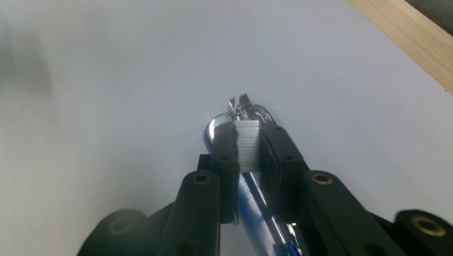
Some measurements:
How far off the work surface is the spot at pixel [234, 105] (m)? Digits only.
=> 0.037
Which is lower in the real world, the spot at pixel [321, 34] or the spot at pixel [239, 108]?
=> spot at pixel [321, 34]
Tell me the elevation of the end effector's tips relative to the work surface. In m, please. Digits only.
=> 0.073
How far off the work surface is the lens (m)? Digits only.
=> 0.176
